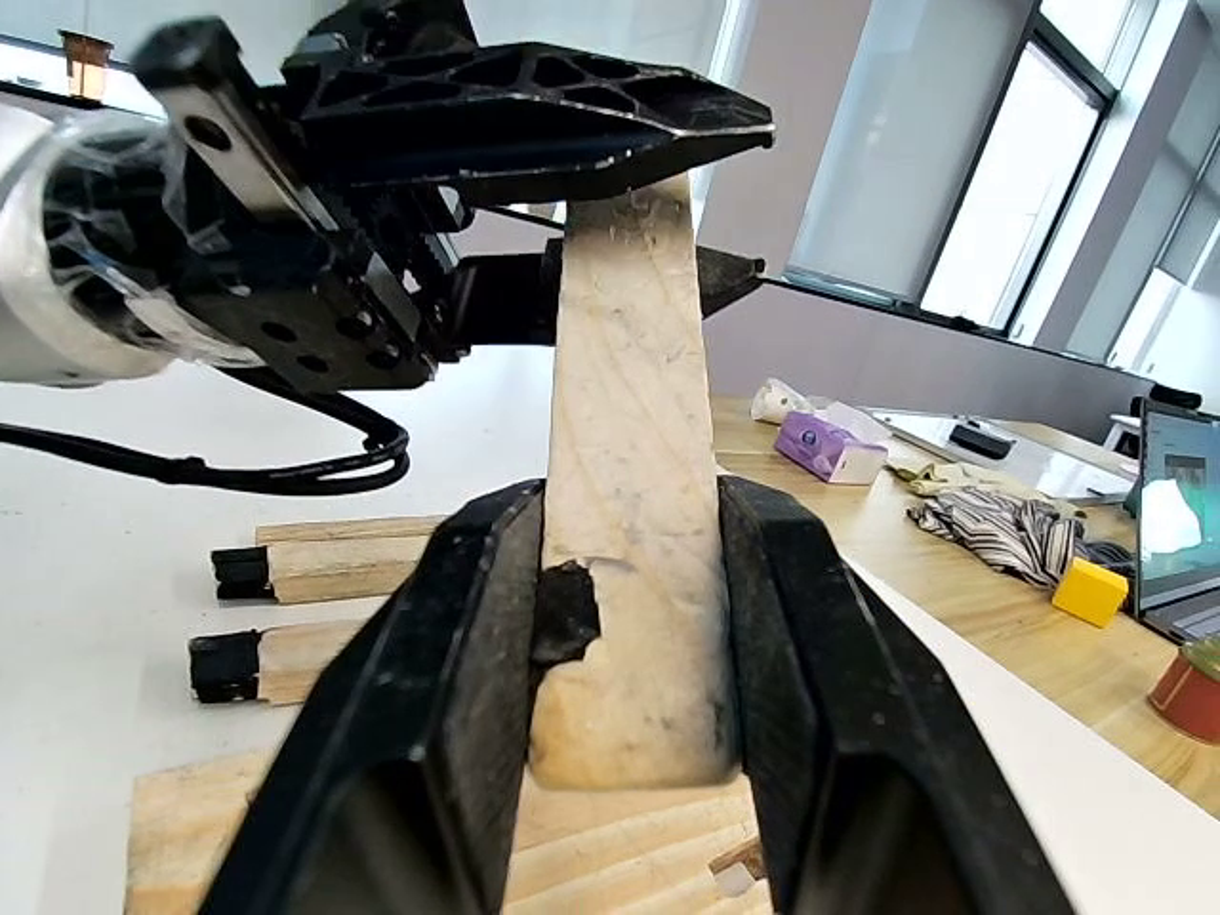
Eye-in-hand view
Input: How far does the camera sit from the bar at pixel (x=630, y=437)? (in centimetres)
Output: 10.2 centimetres
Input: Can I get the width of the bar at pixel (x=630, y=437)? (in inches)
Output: 1.1 inches
